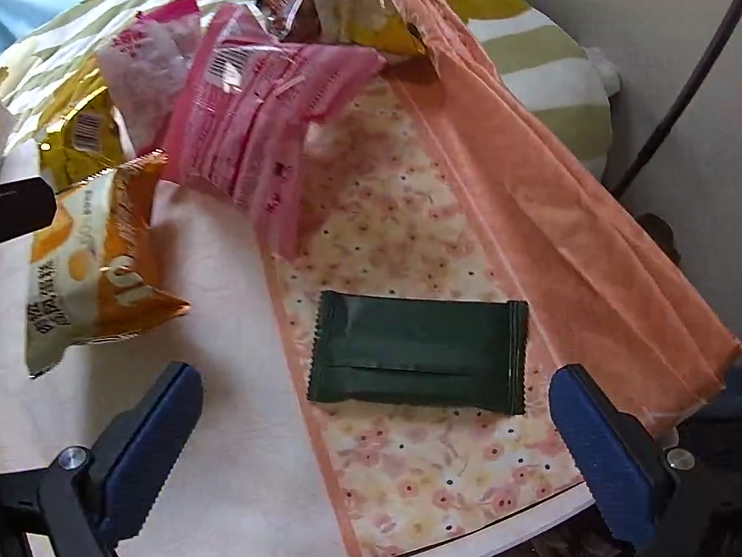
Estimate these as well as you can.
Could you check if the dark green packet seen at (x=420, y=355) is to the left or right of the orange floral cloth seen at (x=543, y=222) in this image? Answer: left
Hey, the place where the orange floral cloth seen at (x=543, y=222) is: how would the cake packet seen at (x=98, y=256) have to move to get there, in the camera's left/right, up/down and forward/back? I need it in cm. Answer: right by 19 centimetres, then up by 1 centimetre, then back by 2 centimetres
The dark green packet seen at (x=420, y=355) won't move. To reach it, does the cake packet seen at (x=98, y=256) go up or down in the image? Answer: down
